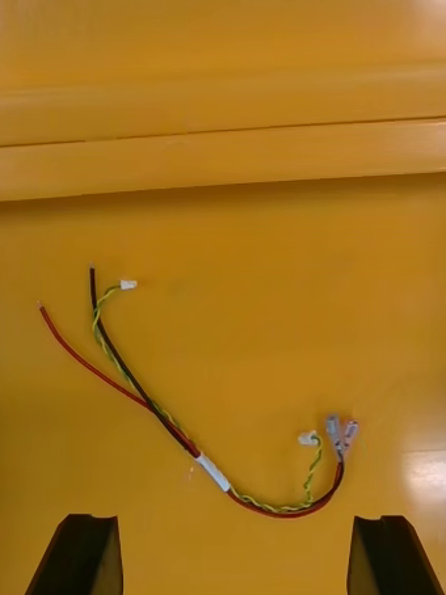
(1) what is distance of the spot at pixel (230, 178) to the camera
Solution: 149 mm
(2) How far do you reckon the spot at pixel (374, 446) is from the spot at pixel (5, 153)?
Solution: 204 mm
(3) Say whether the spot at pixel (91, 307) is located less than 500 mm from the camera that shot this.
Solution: Yes
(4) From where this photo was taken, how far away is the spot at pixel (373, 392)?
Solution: 241 mm
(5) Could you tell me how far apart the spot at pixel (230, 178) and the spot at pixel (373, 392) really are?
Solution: 138 mm
